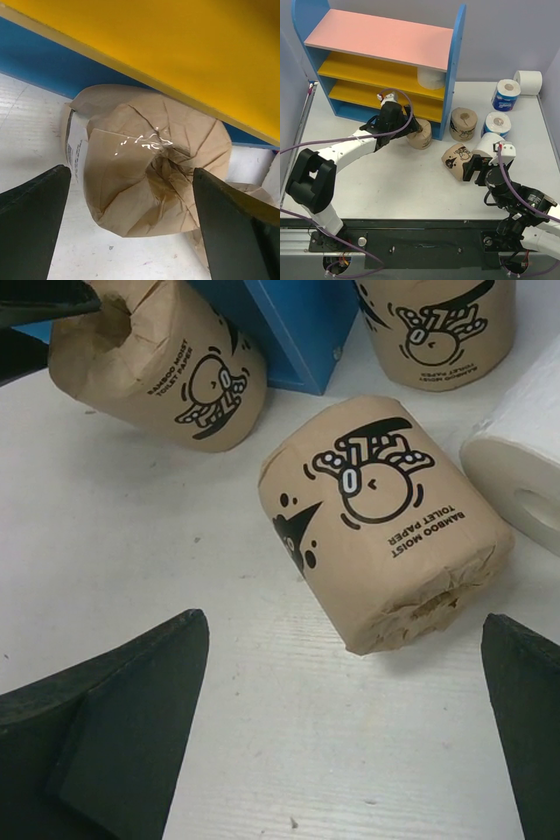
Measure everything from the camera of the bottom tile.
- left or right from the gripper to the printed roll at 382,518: Right
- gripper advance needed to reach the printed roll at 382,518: 90 mm
